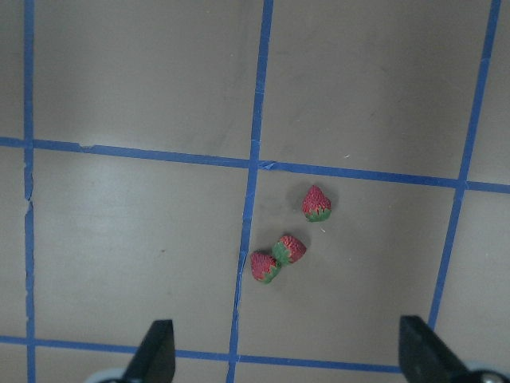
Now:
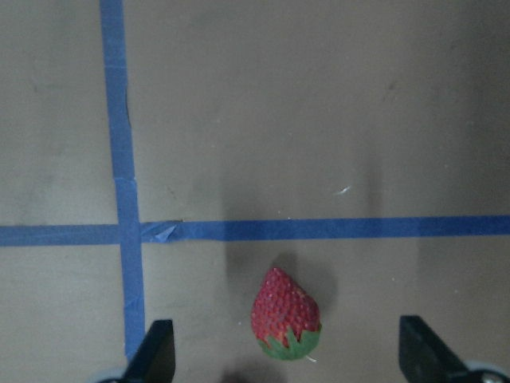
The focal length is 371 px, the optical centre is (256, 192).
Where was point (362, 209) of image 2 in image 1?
[354, 165]
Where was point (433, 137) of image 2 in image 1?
[387, 138]
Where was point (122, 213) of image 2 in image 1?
[252, 155]
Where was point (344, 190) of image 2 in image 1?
[347, 156]
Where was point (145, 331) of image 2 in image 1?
[253, 209]
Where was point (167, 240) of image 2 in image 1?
[269, 169]
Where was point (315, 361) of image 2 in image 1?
[324, 231]
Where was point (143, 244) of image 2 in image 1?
[258, 169]
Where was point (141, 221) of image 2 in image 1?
[259, 159]
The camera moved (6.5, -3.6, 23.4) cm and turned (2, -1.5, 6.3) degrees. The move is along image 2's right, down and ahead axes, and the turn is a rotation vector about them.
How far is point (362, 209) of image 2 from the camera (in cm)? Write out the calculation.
Match in image 1: (354, 165)
Lens distortion: small
Without the rotation = (354, 165) rotated by (-2, 1.5, -6.3) degrees = (361, 167)
Disparity in y = 167 − 209 = -42 px
Pixels from centre = 167 − 192 = -25 px
Depth = (focal length × move down − pixels from centre × move ahead) / disparity = (371 × (-3.6) − (-25) × 23.4) / (-42) = (-1335.6 − (-585)) / (-42) = -750.6 / (-42) = 17.9 cm
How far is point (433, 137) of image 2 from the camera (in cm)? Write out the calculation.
Match in image 1: (387, 138)
Lens distortion: small
Without the rotation = (387, 138) rotated by (-2, 1.5, -6.3) degrees = (391, 136)
Disparity in x = 391 − 433 = -42 px
Pixels from centre = 391 − 256 = 135 px
Depth = (focal length × move right − pixels from centre × move ahead) / disparity = (371 × 6.5 − 135 × 23.4) / (-42) = (2411.5 − 3159) / (-42) = -747.5 / (-42) = 17.8 cm
